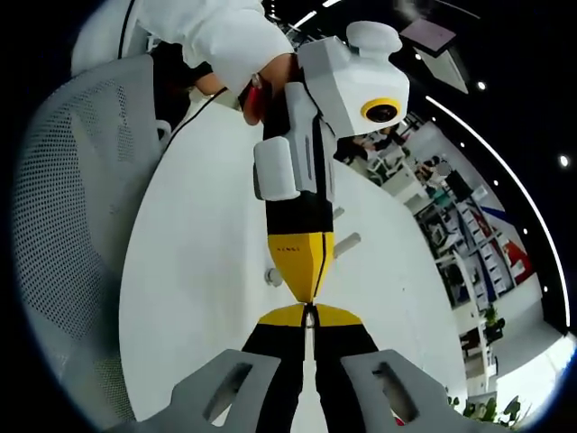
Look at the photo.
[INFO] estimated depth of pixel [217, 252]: 0.221 m
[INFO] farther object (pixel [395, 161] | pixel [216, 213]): pixel [395, 161]
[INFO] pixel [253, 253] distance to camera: 0.253 m
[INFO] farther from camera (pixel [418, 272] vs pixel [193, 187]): pixel [418, 272]
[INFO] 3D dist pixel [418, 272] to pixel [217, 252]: 0.682 m
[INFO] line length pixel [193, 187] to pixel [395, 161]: 3.478 m
